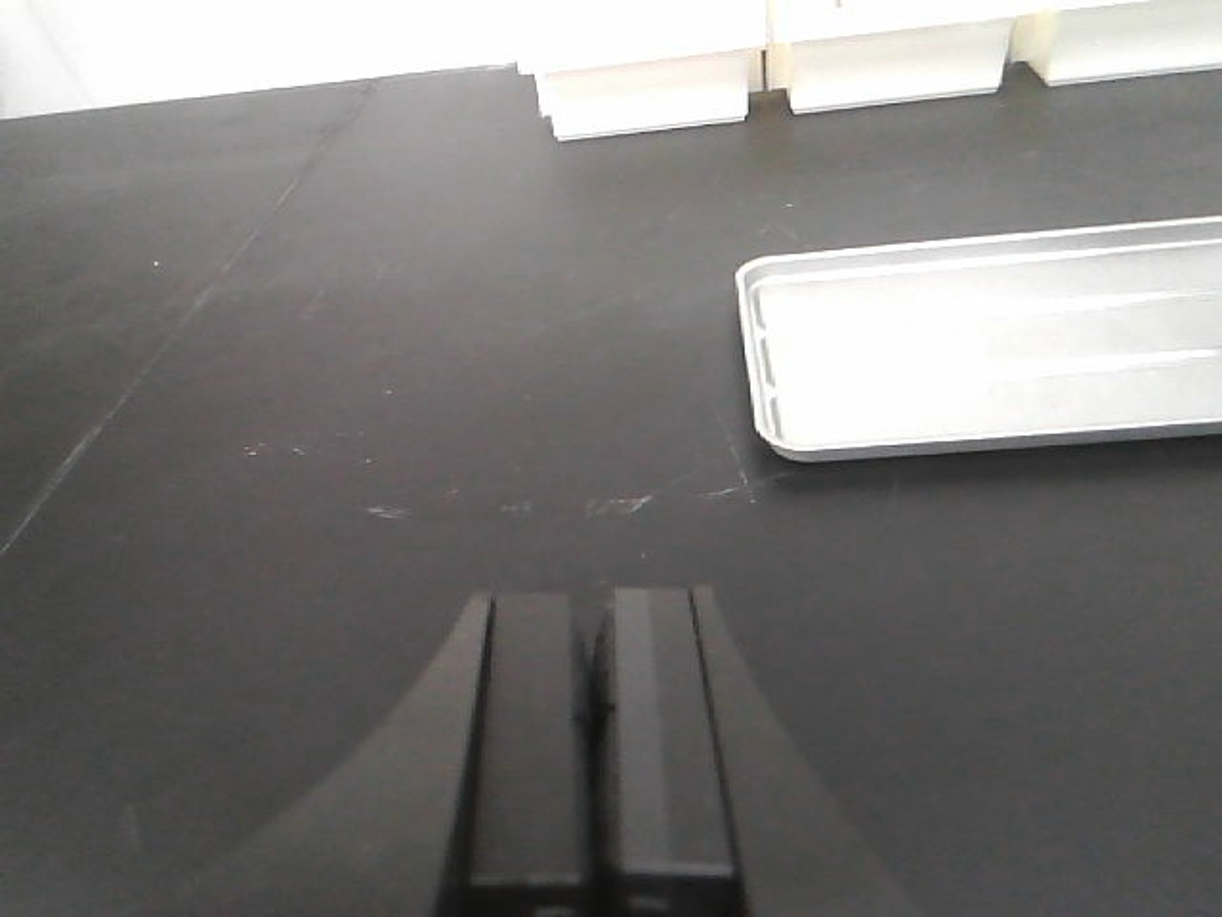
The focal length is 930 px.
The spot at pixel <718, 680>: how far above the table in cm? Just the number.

14.3

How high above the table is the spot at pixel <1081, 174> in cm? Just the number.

0.0

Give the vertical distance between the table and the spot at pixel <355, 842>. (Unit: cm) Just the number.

15.8

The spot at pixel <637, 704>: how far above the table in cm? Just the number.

14.6

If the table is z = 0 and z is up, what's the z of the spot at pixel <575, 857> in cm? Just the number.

15.0

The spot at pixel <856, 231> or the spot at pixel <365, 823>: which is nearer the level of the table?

spot at pixel <856, 231>

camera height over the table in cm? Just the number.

22.2

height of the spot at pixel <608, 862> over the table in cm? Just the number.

14.9

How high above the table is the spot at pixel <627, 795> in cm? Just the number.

14.9

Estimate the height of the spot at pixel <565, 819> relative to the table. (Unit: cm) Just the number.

14.8

